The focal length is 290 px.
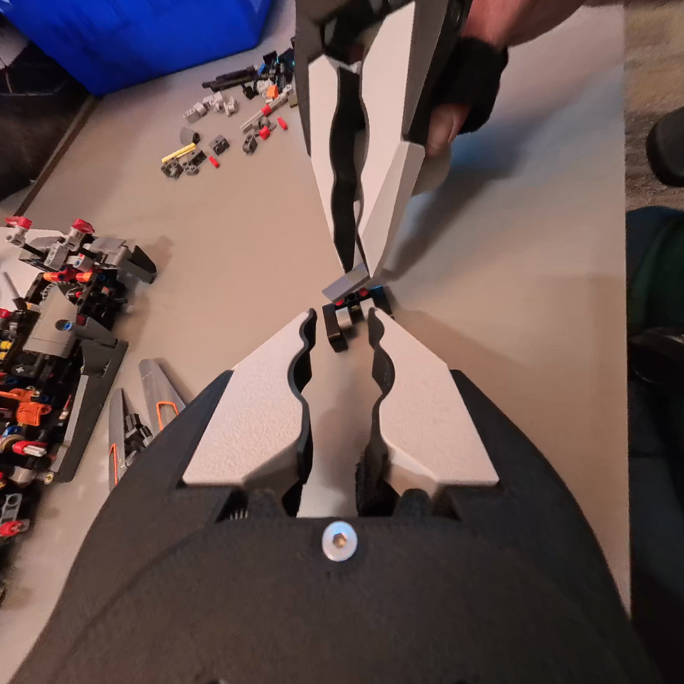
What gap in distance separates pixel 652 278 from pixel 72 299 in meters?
0.391

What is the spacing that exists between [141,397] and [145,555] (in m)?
0.189

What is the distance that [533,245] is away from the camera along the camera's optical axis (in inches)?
6.60

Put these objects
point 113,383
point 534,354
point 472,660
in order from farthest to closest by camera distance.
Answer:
point 113,383 > point 534,354 > point 472,660

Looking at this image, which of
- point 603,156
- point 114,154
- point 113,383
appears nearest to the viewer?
point 603,156

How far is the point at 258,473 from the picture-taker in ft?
0.210

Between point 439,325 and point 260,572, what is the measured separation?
0.482 ft

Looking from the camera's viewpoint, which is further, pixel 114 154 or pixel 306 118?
pixel 114 154

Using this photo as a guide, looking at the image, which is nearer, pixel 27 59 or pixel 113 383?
pixel 113 383

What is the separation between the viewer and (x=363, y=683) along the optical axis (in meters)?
0.036

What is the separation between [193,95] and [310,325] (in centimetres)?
38.5

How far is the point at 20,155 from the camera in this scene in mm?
354

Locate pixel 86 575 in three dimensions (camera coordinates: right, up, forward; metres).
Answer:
(-0.043, -0.039, 0.049)

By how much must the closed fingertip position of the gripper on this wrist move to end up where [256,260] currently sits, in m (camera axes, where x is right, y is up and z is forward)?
(-0.066, 0.047, 0.069)

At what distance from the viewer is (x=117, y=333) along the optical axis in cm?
23.4

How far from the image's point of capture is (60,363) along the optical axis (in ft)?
0.674

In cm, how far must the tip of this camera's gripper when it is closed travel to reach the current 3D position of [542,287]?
11.2

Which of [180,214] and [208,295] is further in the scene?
[180,214]

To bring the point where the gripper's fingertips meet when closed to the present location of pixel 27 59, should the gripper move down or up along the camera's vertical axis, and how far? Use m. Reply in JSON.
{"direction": "up", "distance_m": 0.331}

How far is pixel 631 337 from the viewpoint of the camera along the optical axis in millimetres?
143

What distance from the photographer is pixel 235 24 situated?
31.2 centimetres

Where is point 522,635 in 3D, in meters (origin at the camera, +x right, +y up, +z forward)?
(0.025, -0.040, 0.040)

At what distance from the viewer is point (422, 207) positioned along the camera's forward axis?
19.7cm

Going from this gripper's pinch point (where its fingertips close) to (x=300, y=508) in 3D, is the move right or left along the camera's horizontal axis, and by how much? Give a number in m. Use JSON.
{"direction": "left", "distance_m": 0.022}

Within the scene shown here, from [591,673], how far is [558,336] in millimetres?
144

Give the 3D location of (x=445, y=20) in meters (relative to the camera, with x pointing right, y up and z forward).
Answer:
(0.034, 0.106, 0.095)

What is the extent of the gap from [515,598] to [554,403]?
12.3 cm
